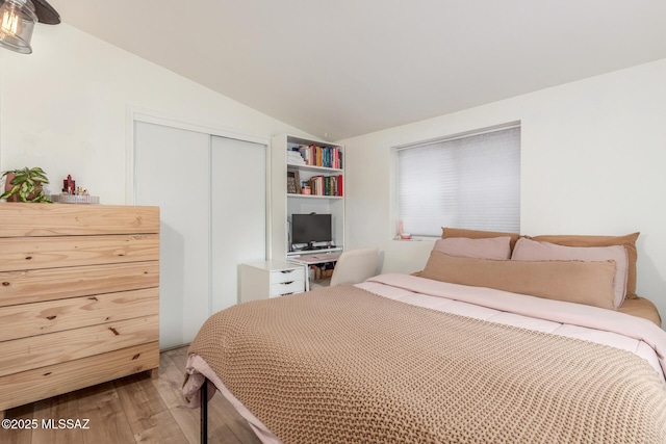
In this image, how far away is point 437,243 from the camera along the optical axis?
8.64ft

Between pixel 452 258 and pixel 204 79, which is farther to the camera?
pixel 204 79

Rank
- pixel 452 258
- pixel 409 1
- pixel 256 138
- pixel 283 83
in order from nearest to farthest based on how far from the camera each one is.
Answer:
pixel 409 1 → pixel 452 258 → pixel 283 83 → pixel 256 138

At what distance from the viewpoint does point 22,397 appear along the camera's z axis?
6.17 feet

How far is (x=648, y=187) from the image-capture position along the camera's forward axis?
2.02m

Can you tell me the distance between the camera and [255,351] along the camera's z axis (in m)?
1.26

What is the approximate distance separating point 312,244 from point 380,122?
1.48 m

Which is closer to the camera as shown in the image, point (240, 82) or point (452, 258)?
point (452, 258)

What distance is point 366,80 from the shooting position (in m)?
2.62

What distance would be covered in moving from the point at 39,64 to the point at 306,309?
2.52m

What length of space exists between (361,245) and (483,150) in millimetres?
1558

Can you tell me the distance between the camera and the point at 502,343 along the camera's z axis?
47.9 inches

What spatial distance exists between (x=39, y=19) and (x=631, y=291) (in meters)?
3.62

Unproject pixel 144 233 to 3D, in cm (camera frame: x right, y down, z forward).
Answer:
(-130, 8, 232)

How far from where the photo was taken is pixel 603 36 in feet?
6.05

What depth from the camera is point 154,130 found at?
2.83m

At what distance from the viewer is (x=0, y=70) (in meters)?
2.19

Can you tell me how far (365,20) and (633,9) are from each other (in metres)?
1.33

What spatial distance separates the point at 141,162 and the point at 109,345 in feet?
4.67

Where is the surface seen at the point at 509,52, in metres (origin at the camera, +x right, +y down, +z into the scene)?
(1.09, -1.05, 2.07)

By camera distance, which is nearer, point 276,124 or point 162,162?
point 162,162

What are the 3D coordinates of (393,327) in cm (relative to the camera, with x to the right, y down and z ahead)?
(25, 44, 140)

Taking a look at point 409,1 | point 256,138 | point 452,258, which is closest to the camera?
point 409,1
